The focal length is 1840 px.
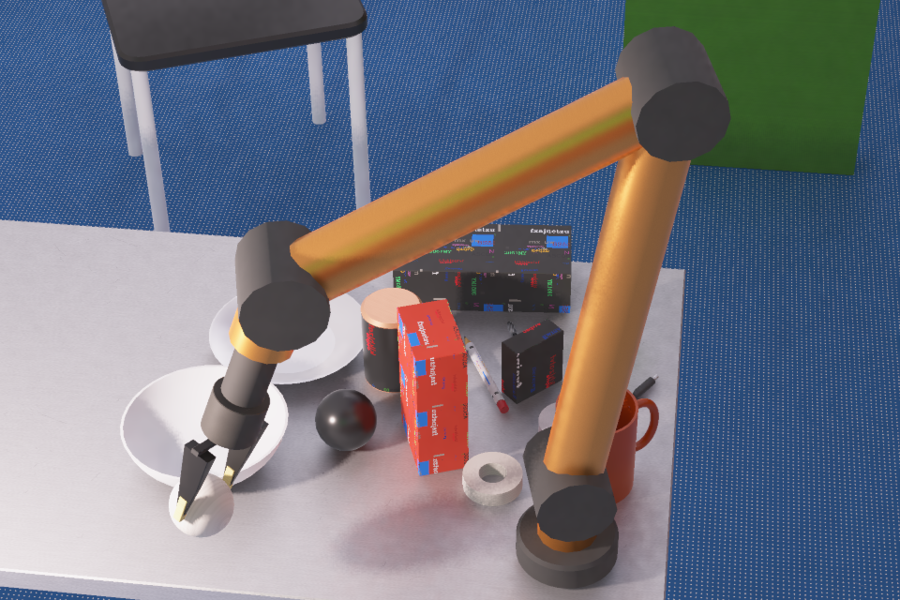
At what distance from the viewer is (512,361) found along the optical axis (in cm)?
215.5

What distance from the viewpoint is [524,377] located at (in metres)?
2.171

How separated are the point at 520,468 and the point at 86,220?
1683 millimetres

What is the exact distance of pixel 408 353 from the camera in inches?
79.93

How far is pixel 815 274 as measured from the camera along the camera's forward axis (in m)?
3.373

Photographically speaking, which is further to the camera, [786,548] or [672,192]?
[786,548]

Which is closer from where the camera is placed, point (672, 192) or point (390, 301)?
point (672, 192)

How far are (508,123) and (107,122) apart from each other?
82.8 centimetres

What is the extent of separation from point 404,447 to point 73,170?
68.21 inches

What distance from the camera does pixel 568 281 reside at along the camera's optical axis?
7.500 feet

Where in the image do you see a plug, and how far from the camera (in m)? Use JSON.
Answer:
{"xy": [645, 386], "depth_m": 2.197}

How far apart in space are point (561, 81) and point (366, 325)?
1.829 m

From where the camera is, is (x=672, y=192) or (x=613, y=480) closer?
(x=672, y=192)

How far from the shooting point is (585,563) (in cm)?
194.7

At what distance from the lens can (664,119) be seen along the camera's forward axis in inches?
62.99

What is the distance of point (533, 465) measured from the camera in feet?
6.327

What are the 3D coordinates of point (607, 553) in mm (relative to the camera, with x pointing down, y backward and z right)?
(270, -1959, 167)

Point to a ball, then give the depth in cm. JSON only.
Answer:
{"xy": [346, 419], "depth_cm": 208.7}

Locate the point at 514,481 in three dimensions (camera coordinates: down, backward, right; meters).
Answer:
(0.204, -2.065, 0.072)
